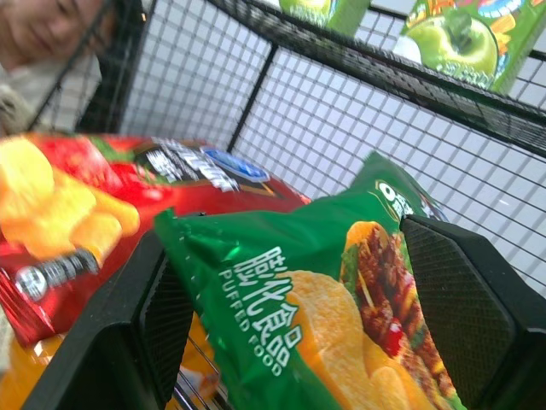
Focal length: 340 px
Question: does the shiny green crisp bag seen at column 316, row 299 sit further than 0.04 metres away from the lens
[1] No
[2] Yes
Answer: [2]

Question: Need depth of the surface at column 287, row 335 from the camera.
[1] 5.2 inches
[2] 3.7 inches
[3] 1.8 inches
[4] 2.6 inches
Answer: [4]

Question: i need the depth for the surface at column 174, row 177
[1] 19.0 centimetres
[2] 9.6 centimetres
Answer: [1]

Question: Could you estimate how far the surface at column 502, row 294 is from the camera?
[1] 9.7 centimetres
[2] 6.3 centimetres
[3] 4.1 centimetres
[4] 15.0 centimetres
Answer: [2]

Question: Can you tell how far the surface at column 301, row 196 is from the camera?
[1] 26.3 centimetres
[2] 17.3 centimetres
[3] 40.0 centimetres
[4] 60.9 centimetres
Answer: [1]

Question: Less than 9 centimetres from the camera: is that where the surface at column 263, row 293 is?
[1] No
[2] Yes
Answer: [2]

